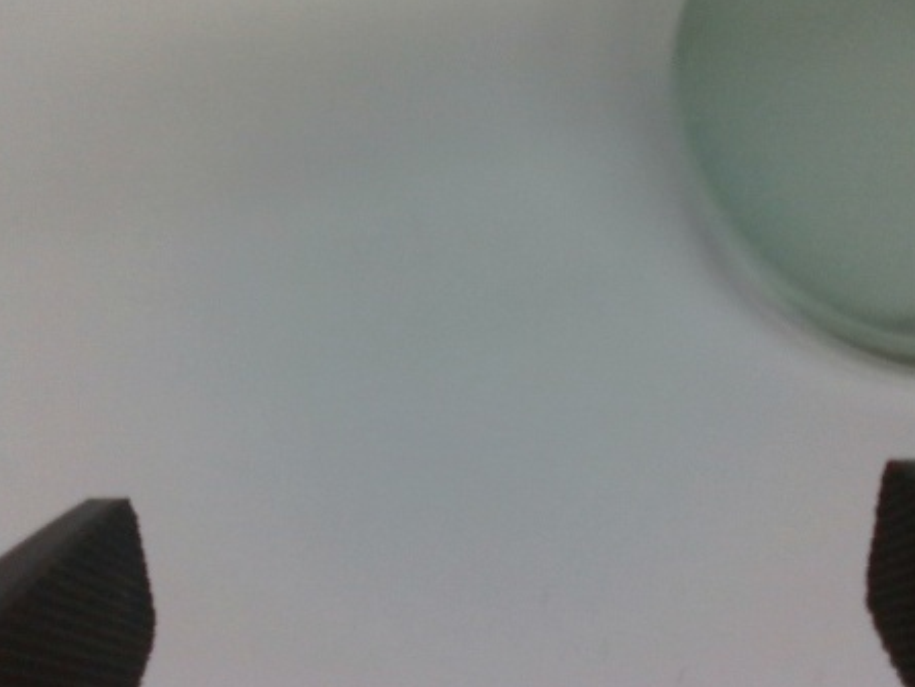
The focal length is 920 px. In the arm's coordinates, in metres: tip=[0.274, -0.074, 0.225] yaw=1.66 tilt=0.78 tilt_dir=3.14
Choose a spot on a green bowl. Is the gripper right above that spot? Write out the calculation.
Green bowl: at (887, 150)
Going straight down, the gripper lands at: (444, 652)
Error right in the image: about 0.197 m
Error up in the image: about 0.197 m
Image right, in the arm's axes = (cos(yaw), sin(yaw)) = (cos(1.66), sin(1.66)) = (-0.089, 0.996)
Image up, in the arm's axes = (-sin(yaw), cos(yaw)) = (-0.996, -0.089)
Move = error right * image right + error up * image up = 0.197 * (-0.089, 0.996) + 0.197 * (-0.996, -0.089) = (-0.214, 0.179) m
New position = tip + move = (0.274, -0.074) + (-0.214, 0.179) = (0.060, 0.105) m
Distance to move = sqrt((-0.214)^2 + 0.179^2) = 0.279 m
Lined up (within 0.02 m)? 0.279 >= 0.02, so no
